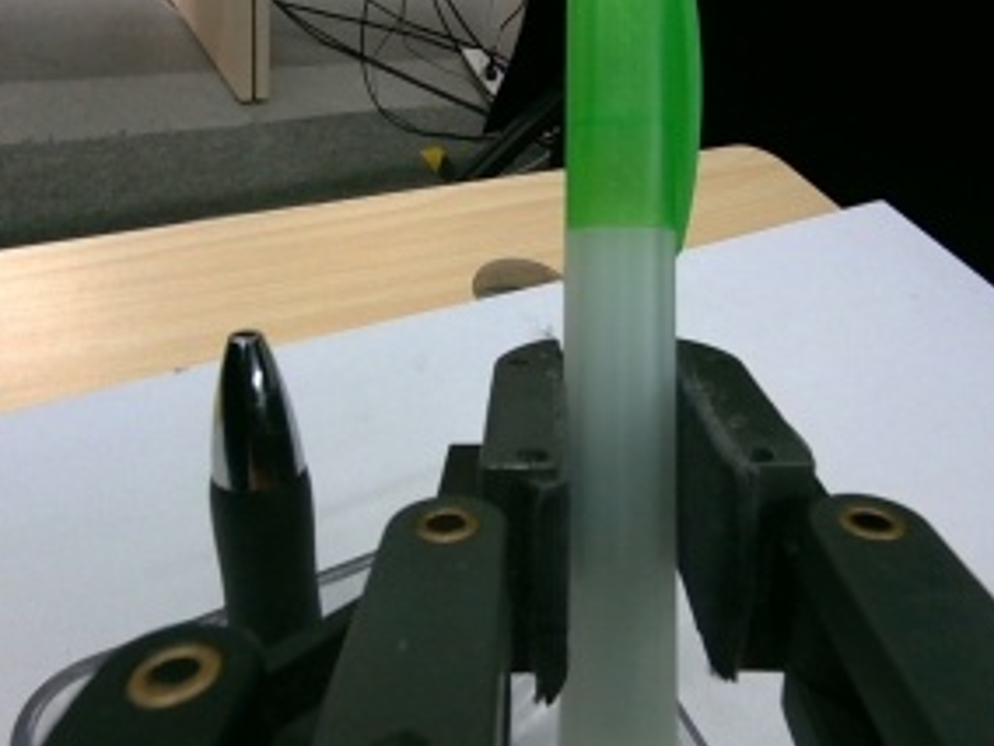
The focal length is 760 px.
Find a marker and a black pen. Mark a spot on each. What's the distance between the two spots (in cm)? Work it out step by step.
Marker: pixel (635, 22), depth ≈ 9.2 cm
Black pen: pixel (257, 464), depth ≈ 8.3 cm
Gap across the image ≈ 6.7 cm
Depth gap = 9.2 - 8.3 = 0.9 cm
Distance = √(gap across the image² + depth gap²) = √(6.7² + 0.9²) = 6.8 cm
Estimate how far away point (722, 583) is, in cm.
7.7
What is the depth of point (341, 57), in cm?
184.7
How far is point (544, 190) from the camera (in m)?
0.420
